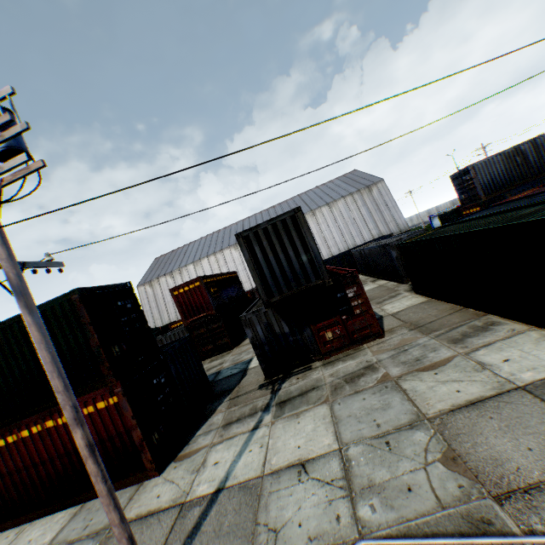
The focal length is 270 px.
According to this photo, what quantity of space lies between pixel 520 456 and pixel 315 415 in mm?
4493

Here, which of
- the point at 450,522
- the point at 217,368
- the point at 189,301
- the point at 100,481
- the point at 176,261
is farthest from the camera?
the point at 176,261

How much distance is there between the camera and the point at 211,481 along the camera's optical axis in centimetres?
680

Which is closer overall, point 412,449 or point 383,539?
point 383,539

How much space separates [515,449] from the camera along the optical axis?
4488mm

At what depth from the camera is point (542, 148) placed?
2073 cm

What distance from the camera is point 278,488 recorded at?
225 inches

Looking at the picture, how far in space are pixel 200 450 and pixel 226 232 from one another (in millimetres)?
50858

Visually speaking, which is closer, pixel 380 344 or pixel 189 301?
pixel 380 344

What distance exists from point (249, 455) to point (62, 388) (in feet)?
16.2

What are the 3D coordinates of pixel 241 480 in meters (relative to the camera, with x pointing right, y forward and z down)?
(-0.73, 6.39, 4.89)

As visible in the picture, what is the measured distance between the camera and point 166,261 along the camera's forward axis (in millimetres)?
55969

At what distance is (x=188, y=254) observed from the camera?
54.3 metres

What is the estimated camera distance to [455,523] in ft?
12.5

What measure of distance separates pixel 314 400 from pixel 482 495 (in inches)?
193

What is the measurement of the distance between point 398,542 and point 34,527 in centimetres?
1043

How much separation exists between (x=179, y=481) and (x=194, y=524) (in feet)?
6.20

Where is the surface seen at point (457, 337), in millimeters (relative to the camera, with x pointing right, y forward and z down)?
(5931, 8727, 2086)

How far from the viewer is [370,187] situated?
151ft

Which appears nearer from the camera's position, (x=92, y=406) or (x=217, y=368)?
(x=92, y=406)

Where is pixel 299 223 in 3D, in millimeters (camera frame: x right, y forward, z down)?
(956, 9711, -1745)

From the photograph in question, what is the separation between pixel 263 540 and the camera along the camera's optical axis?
4.73 metres

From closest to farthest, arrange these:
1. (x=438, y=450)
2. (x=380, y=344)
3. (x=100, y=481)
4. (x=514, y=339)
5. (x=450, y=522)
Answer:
(x=450, y=522) < (x=100, y=481) < (x=438, y=450) < (x=514, y=339) < (x=380, y=344)
